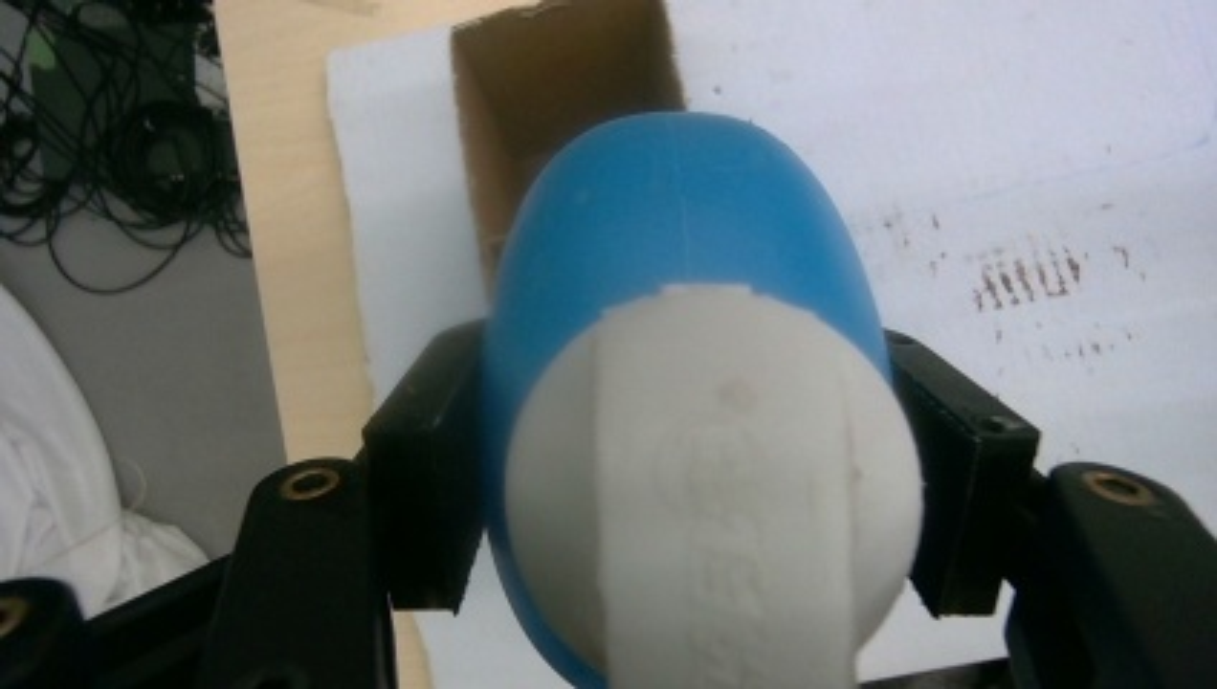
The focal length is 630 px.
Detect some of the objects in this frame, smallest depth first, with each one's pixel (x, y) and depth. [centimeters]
brown cardboard box: [529, 81], 34.3 cm
white cardboard sheet: [1026, 190], 41.9 cm
white cloth: [61, 515], 109.3 cm
black cable: [104, 110], 114.8 cm

